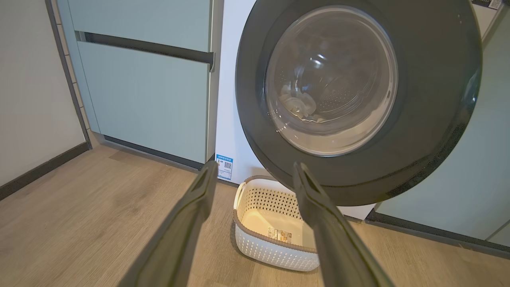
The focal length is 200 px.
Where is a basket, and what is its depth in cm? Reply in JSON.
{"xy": [275, 240], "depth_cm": 47.3}
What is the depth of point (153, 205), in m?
0.69
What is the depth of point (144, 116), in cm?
75.6
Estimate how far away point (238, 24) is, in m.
0.52
